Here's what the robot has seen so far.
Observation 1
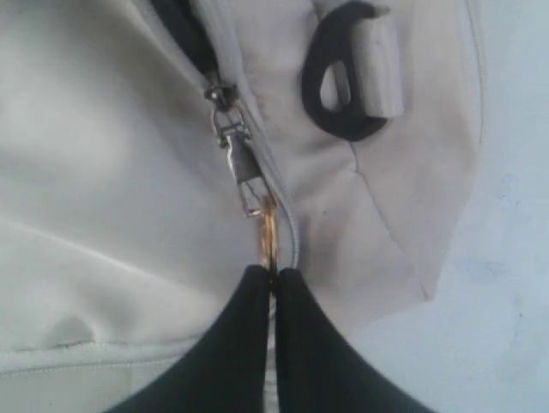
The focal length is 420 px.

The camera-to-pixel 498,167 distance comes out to 10 inches.
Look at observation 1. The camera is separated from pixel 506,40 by 10 inches.
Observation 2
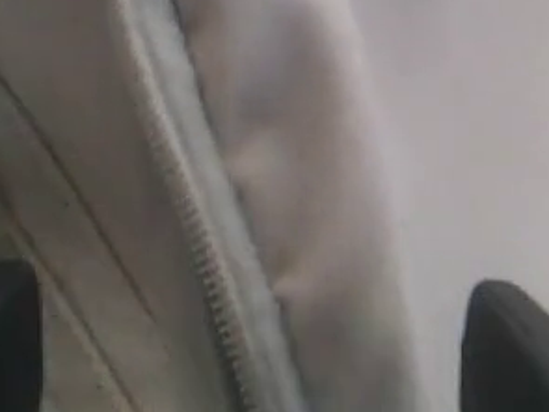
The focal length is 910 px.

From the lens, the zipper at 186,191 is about 5 inches away.
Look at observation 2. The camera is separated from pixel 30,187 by 6 inches.
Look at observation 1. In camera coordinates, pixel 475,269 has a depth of 11 inches.
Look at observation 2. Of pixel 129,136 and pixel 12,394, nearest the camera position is pixel 12,394.
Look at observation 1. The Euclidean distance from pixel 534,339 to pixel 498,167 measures 5 inches.
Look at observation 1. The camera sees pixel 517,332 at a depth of 11 inches.
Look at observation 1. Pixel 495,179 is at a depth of 10 inches.
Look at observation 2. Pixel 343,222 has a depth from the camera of 5 inches.
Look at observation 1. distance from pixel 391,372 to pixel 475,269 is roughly 3 inches
